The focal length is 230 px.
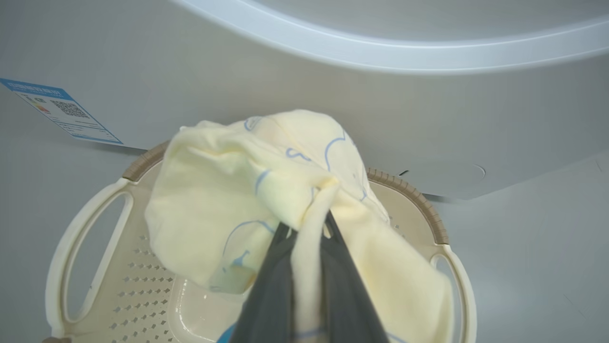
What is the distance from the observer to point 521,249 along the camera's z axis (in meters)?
0.43

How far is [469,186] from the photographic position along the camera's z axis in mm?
329

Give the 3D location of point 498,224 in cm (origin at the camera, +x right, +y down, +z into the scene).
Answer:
(37.5, 8.3, 43.7)

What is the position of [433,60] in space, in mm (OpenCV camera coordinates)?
(71, -67, 125)

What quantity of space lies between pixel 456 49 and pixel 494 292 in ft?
1.47

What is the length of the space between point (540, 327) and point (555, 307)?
0.205 ft

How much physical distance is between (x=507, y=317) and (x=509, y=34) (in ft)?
1.54

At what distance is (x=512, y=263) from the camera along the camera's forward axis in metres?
0.41

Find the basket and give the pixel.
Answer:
(409,190)

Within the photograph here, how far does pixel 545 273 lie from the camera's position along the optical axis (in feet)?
1.41

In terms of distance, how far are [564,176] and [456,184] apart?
465mm

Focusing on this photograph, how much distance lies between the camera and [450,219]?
40.9 centimetres

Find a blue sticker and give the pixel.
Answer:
(62, 112)

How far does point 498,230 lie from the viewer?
0.43m

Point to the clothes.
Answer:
[228,190]

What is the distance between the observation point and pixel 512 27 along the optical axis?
0.11 m

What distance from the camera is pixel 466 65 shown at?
0.404ft
